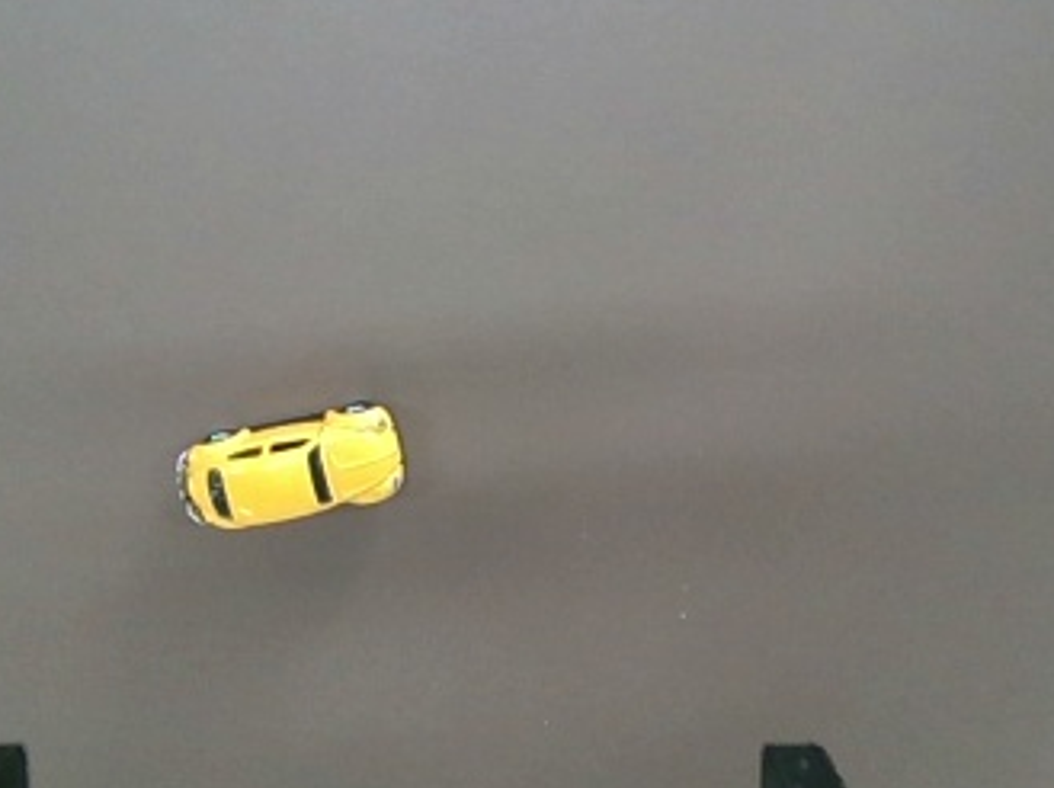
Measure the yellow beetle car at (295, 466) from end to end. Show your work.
True size ≈ 10.9 cm
Edges: (181, 490), (398, 446)
Size in pixels = sqrt((398 - 181)^2 + (490 - 446)^2) = 221 px
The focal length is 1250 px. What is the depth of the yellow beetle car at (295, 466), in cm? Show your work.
Depth = focal length * true size / size in pixels = 1250 * 10.9 / 221 = 61.7 cm
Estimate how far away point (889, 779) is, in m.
0.68
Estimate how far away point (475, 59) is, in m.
0.59
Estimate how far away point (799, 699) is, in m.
0.67
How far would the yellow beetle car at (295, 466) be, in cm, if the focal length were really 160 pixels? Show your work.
Depth = focal length * true size / size in pixels = 160 * 10.9 / 221 = 7.9 cm
